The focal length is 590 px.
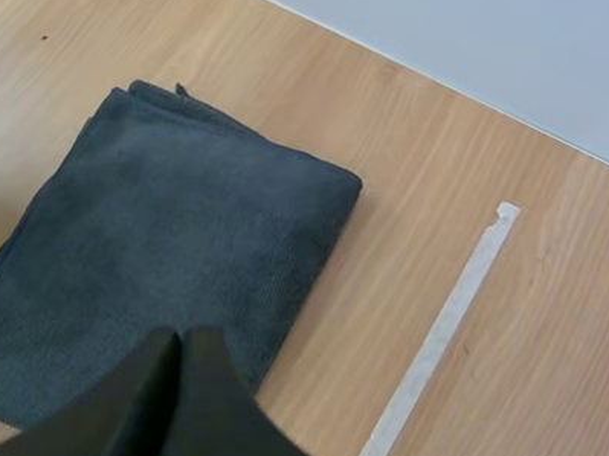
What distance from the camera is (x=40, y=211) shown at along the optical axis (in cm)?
34.1

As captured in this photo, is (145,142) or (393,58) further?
(393,58)

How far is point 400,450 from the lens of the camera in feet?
1.056

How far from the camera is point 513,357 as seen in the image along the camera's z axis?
0.341 metres

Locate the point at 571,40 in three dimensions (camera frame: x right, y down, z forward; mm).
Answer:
(141, -100, 319)

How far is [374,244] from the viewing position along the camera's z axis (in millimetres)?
364

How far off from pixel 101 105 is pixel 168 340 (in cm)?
30.4

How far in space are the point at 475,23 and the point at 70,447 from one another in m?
0.337

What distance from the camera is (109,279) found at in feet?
1.091

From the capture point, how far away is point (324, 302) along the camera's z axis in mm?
350

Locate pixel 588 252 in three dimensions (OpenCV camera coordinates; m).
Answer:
(0.167, 0.014, 0.364)

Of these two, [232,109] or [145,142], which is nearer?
[145,142]

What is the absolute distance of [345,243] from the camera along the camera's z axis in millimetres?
364

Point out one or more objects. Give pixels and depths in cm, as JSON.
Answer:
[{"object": "towel", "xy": [156, 246], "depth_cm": 34.3}]

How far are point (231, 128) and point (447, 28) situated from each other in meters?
0.148

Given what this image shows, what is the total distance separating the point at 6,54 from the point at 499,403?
0.401 metres

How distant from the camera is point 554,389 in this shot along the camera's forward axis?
0.335 metres

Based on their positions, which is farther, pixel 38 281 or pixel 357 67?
pixel 357 67
